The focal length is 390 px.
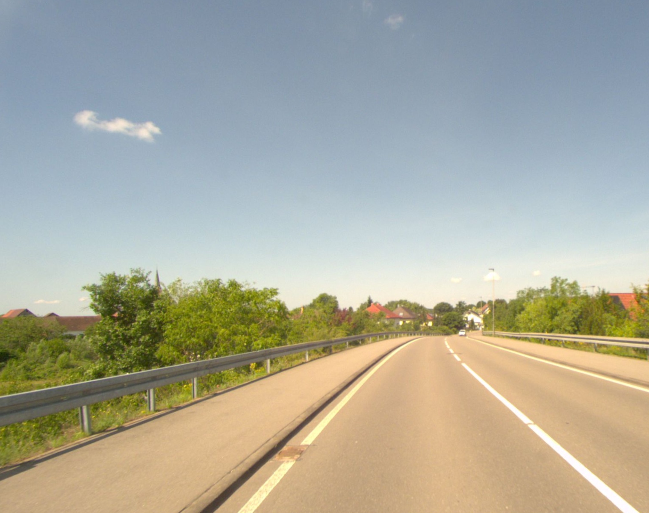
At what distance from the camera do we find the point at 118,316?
1691cm

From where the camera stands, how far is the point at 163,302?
55.7ft

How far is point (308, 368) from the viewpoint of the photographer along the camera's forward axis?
535 inches

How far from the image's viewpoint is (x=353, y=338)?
2436 cm

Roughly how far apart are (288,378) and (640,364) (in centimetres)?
1109

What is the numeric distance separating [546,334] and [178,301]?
20.1 meters

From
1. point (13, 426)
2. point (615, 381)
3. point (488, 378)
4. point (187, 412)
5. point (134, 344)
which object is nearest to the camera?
point (13, 426)

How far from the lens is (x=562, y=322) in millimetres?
21214

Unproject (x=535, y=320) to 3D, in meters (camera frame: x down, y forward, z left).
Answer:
(4.63, 26.66, -15.97)

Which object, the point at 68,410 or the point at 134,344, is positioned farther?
the point at 134,344

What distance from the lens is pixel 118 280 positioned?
17.8 m

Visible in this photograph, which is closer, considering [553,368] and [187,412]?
[187,412]

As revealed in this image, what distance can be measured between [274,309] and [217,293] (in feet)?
7.73

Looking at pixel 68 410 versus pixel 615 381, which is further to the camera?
pixel 615 381

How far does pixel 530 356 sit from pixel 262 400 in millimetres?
12388

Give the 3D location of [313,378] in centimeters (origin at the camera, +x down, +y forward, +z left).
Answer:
(355, 1134, 28)

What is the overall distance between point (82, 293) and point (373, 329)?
24.6m

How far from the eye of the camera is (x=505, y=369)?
1163 centimetres

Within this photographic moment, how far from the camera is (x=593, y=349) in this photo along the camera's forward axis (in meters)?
15.4

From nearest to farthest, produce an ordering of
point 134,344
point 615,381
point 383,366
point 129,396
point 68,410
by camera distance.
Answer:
1. point 68,410
2. point 129,396
3. point 615,381
4. point 383,366
5. point 134,344

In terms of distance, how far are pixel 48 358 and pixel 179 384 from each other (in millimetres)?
90764

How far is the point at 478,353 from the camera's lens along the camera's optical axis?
1814cm

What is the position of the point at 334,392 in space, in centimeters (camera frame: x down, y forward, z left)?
(313, 884, -26)
